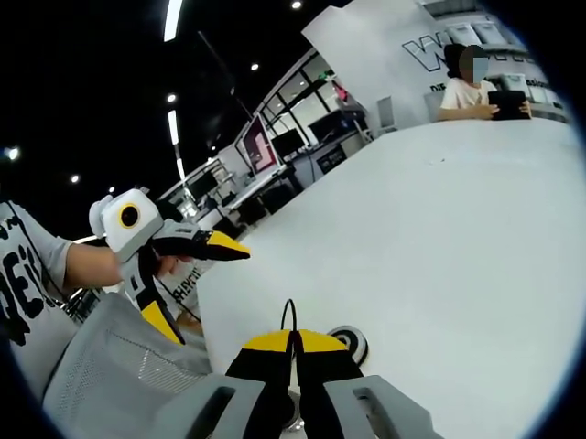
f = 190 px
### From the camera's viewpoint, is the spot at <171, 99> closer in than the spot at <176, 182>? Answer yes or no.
Yes

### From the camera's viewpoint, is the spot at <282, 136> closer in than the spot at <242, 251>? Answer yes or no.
No

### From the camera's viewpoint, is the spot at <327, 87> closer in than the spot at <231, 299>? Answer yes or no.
No

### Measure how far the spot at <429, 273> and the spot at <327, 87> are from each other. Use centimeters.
330 centimetres

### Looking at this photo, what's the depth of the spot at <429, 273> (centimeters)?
16 centimetres

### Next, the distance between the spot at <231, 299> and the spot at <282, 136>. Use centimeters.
236 centimetres

